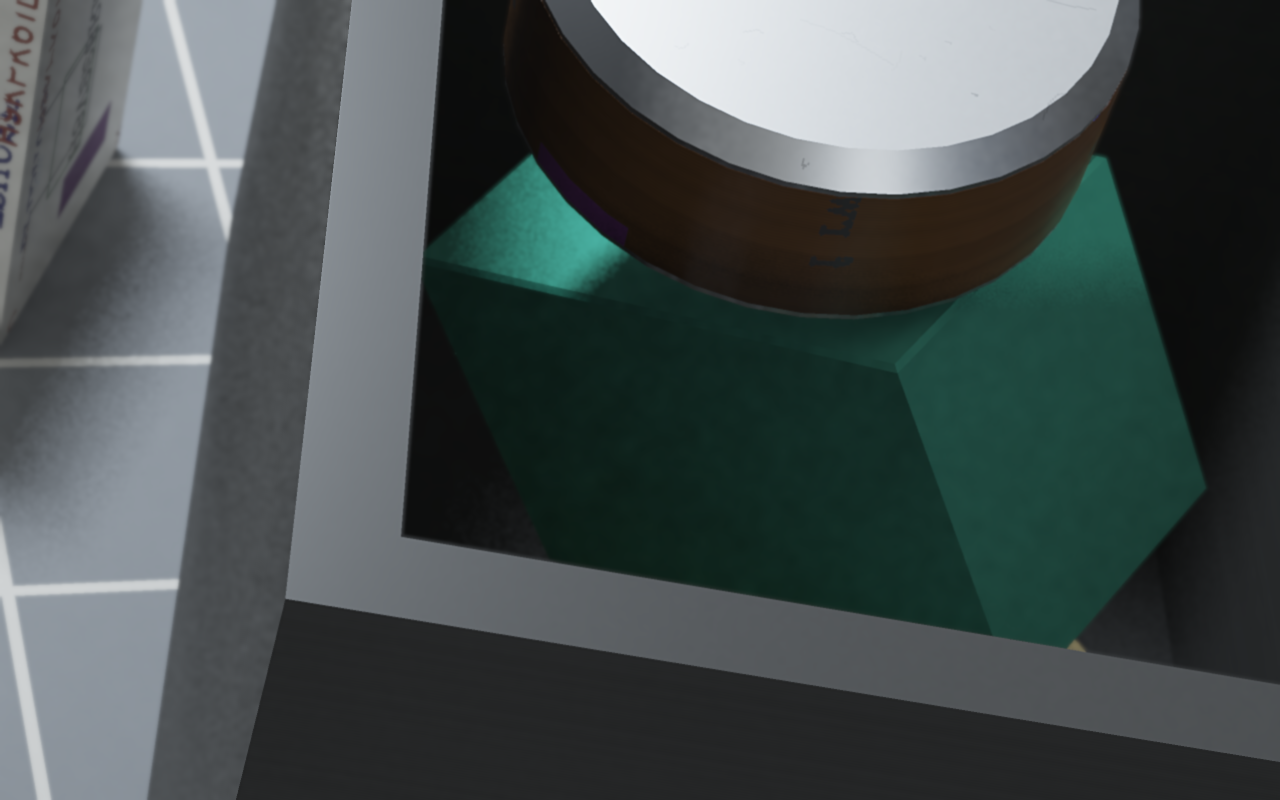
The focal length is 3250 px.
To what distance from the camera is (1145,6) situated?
23.78 inches

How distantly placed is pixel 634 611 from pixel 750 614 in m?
0.01

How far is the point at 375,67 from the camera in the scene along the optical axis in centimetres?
34.6

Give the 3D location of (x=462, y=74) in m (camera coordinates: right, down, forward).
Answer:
(-0.034, -0.062, 0.616)

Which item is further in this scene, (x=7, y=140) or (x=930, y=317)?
(x=7, y=140)

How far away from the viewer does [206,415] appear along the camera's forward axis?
0.59 meters

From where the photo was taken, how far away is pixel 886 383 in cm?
44.7

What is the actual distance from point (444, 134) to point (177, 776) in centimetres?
20.9

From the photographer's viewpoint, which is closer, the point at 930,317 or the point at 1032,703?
the point at 1032,703

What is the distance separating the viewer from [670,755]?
12.00 inches

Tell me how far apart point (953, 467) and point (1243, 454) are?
0.17 meters

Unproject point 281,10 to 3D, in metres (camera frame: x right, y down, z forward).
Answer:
(-0.063, -0.069, 0.573)

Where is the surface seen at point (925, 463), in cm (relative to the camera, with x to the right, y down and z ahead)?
(4.0, 0.9, 45.3)

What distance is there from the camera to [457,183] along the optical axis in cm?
63.4

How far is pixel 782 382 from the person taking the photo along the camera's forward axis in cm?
46.4

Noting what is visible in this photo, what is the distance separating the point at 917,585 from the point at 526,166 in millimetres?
99

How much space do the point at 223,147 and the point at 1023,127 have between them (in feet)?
0.93

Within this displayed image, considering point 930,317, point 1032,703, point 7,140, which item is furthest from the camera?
point 7,140

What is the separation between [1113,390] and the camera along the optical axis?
0.48 m

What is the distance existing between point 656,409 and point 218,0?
249 millimetres

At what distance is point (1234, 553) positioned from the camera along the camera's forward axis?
60.2 centimetres

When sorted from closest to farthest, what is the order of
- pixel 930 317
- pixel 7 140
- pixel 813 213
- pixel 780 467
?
1. pixel 813 213
2. pixel 930 317
3. pixel 780 467
4. pixel 7 140
